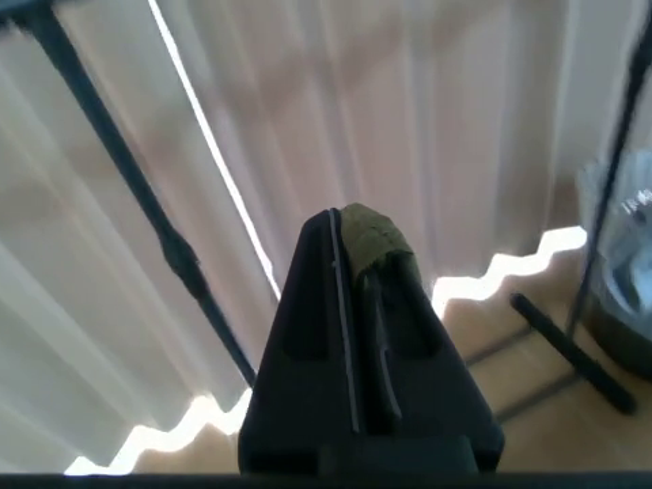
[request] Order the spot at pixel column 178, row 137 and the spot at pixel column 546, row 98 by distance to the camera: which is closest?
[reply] The spot at pixel column 178, row 137 is nearer the lens.
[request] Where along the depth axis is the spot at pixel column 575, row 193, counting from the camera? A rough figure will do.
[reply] Roughly 129cm.
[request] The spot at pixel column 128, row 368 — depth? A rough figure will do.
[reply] About 100cm.
